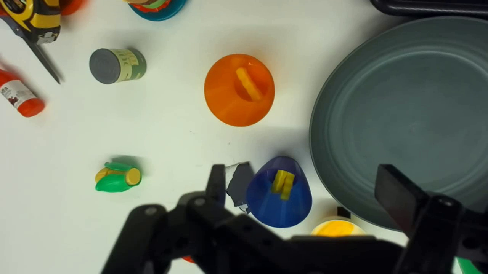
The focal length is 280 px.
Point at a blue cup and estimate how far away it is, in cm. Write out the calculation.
Pixel: (280, 210)
Edges: (259, 169), (301, 221)
Span in the image = sqrt((301 - 259)^2 + (221 - 169)^2) = 67 px
Real span: about 8.2 cm
Distance = focal length * real span / span in the image = 280 * 8.2 / 67 = 34.3 cm
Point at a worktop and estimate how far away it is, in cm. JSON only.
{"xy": [171, 126], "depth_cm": 42.1}
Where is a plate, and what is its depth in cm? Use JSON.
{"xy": [411, 122], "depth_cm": 34.5}
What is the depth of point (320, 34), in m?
0.342
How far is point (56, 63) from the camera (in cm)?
43.2
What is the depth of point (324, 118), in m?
0.355
